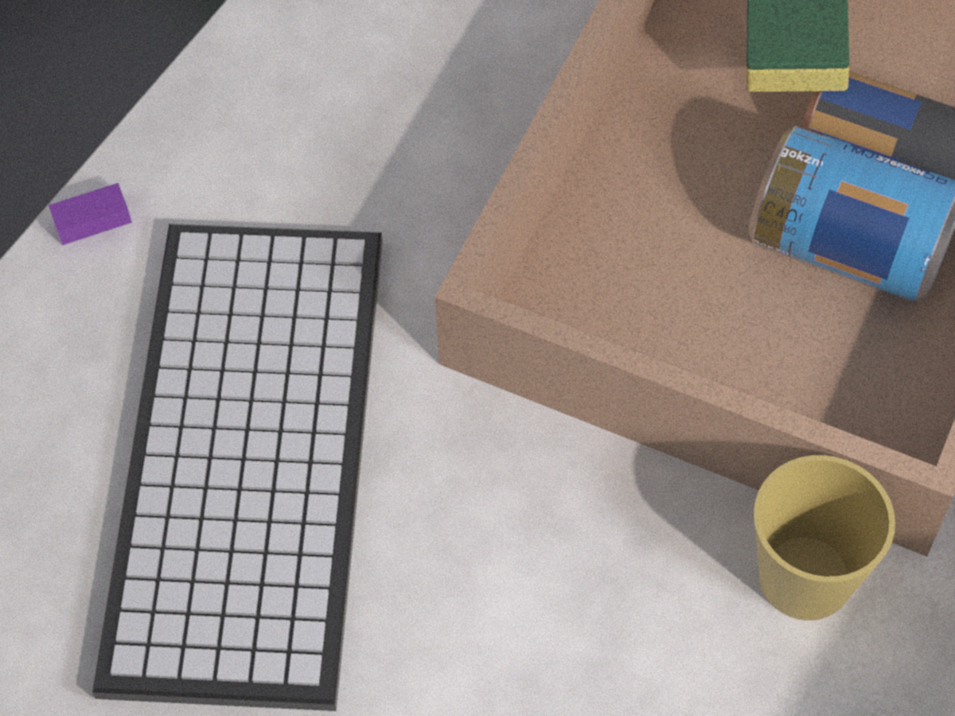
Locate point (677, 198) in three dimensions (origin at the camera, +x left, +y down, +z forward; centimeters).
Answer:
(-12.3, -9.8, 123.0)

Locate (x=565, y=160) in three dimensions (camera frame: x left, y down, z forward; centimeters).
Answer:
(-5.4, -12.2, 122.9)

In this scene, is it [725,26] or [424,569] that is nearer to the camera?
[424,569]

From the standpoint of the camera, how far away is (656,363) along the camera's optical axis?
1.088 metres

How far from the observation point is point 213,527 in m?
1.107

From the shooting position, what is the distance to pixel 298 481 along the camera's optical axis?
112.0 centimetres

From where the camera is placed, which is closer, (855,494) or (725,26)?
(855,494)

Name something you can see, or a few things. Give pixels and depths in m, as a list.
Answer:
- can (855, 213): 1.142 m
- cup (819, 534): 1.107 m

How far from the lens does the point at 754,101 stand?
4.156 ft

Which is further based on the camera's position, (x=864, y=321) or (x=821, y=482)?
(x=864, y=321)

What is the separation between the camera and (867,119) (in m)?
1.197

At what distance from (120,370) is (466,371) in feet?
0.670

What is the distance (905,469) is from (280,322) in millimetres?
370

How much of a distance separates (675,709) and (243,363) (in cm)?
31.7

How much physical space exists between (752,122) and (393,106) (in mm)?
227

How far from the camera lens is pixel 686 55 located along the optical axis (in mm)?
1286

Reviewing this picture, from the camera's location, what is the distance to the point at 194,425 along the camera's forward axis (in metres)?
1.141

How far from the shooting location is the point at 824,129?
1.207 m
